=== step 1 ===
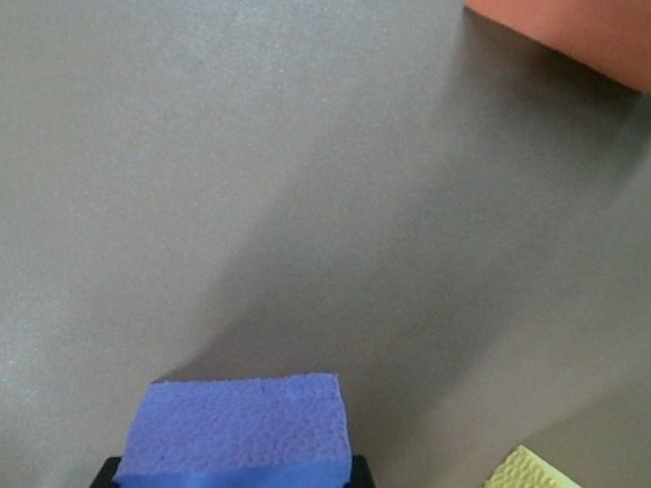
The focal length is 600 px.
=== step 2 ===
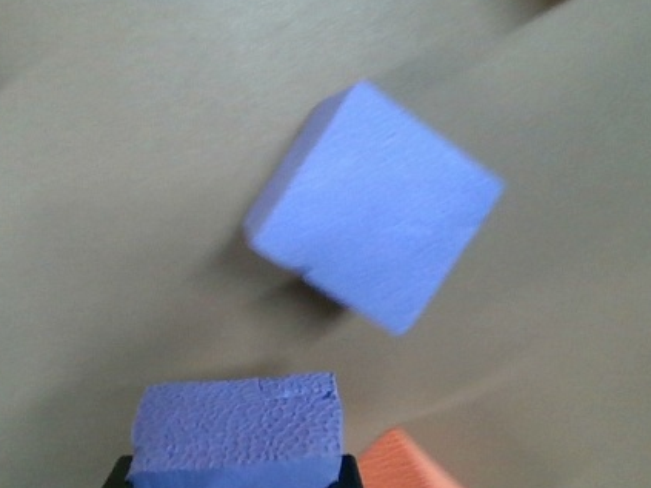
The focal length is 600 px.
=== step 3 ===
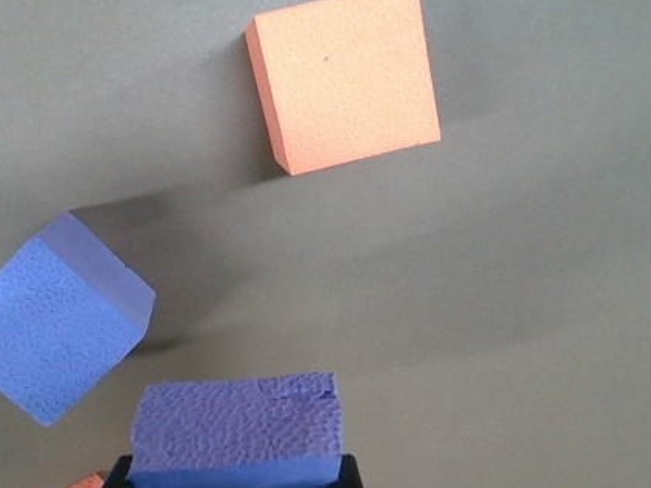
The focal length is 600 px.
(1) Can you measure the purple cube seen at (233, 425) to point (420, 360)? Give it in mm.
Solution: 194 millimetres
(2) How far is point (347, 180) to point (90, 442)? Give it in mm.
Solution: 192 millimetres
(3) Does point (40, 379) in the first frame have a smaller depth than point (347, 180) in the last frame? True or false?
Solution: true
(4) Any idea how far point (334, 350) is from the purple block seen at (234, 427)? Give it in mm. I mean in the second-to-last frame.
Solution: 114 millimetres
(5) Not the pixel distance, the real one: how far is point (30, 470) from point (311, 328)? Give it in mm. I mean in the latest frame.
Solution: 169 millimetres
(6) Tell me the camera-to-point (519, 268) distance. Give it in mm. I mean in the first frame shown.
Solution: 191 millimetres
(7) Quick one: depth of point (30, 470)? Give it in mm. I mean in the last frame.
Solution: 301 millimetres
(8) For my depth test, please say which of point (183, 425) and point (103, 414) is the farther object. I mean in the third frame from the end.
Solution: point (103, 414)
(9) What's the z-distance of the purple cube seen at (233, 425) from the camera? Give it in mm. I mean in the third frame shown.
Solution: 145 millimetres
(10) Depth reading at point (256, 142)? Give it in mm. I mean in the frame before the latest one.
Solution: 235 millimetres
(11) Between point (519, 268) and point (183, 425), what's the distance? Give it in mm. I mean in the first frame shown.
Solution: 113 millimetres
